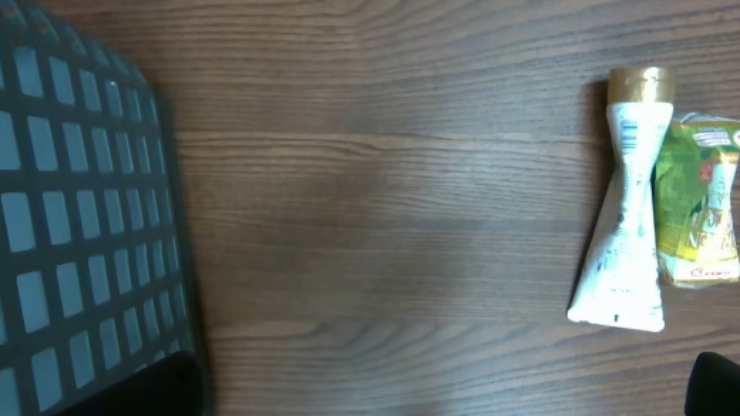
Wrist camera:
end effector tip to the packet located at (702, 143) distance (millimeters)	320
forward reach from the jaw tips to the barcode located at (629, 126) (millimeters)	263
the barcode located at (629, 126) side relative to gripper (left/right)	right
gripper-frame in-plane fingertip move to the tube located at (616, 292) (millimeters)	146 right and 150 down
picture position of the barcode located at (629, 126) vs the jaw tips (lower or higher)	higher
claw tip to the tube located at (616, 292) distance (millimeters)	318
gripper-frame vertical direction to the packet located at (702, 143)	down
